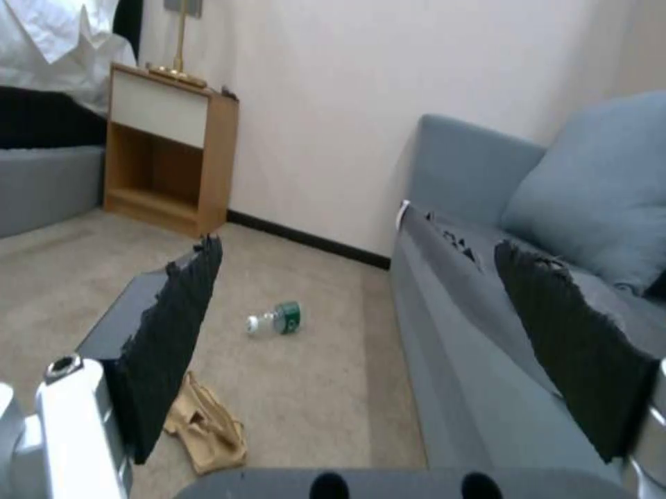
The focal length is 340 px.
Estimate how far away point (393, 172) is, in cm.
158.3
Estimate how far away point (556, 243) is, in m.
1.009
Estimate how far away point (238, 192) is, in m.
1.642
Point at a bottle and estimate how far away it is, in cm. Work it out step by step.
Pixel: (285, 317)
Edge pixels: (247, 318), (301, 317)
Size in the image = √((301 − 247)² + (318 − 317)²) = 54 px
Physical size ≈ 15.1 cm
Depth = focal length × physical size / size in the image = 340 × 15.1 / 54 = 95.1 cm
